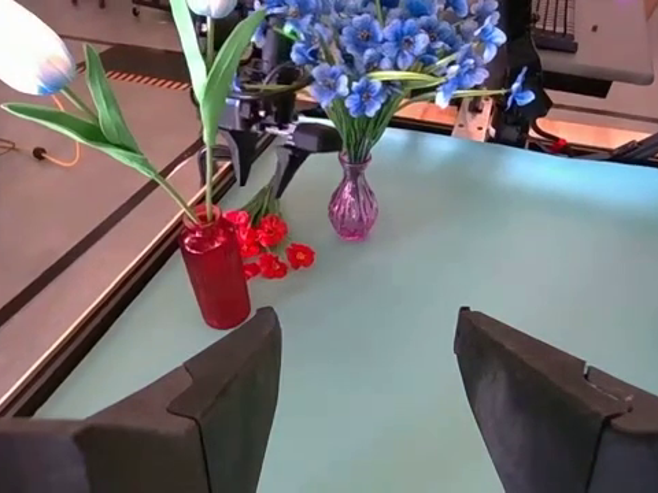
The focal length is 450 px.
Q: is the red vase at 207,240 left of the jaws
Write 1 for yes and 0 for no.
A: 1
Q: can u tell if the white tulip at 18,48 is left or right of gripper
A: Left
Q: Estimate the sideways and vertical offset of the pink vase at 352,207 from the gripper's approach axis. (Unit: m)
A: Right by 0.013 m, then down by 0.075 m
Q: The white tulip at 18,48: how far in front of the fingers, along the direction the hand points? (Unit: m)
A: 0.134 m
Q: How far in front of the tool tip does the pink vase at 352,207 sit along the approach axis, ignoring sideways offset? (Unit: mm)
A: 413 mm
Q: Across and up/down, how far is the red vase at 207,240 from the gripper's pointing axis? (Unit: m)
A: Left by 0.121 m, then down by 0.070 m
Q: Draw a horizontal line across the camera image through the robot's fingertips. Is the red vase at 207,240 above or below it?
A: Above
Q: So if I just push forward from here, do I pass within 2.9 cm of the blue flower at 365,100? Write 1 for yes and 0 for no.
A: 0
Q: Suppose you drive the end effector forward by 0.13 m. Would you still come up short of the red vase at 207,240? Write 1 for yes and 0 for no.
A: 1
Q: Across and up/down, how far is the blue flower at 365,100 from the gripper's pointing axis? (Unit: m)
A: Right by 0.016 m, then up by 0.047 m
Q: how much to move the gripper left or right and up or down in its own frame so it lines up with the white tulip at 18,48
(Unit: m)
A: Left by 0.161 m, then up by 0.075 m
